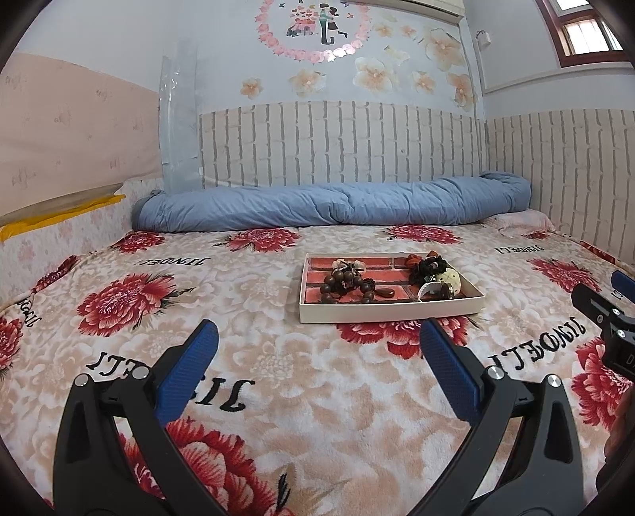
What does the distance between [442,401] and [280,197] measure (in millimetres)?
910

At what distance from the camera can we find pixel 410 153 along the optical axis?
1.308 meters

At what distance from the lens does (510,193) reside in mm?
888

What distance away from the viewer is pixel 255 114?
120.5 centimetres

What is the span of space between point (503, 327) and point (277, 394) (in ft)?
1.250

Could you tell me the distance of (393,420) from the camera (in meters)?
0.203

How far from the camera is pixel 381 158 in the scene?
1317mm

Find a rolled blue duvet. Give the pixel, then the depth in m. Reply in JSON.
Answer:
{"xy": [337, 206], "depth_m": 0.963}

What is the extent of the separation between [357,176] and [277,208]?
0.611 m

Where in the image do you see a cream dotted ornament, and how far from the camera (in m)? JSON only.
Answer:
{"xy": [452, 278], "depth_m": 0.429}

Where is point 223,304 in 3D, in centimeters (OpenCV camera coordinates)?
(-17.7, 9.7, 43.0)

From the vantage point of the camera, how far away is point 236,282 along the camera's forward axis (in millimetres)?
517

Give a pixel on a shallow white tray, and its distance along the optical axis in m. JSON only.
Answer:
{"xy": [391, 311], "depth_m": 0.366}

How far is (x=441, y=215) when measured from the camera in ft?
3.138

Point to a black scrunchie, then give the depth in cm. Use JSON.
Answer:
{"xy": [428, 269], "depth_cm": 45.5}

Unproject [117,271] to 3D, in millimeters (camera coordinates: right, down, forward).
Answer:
(-619, 58, 571)

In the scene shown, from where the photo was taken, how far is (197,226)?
37.28 inches

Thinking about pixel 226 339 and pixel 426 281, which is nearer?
pixel 226 339

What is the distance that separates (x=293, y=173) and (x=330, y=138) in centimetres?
29.0

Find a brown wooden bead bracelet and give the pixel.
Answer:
(345, 286)

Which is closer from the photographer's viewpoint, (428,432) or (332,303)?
(428,432)
